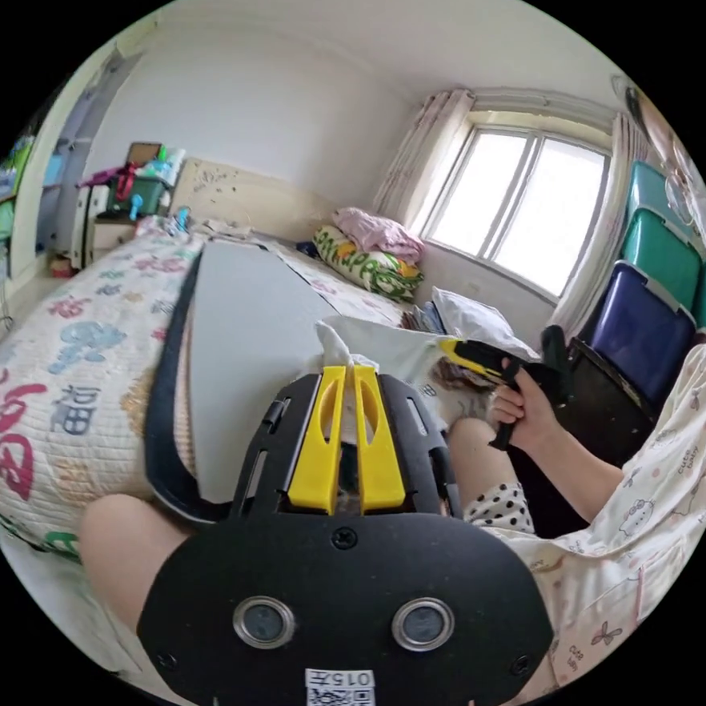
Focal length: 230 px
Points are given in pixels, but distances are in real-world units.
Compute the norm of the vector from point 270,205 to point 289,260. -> 2390 mm.
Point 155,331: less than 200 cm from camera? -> Yes.
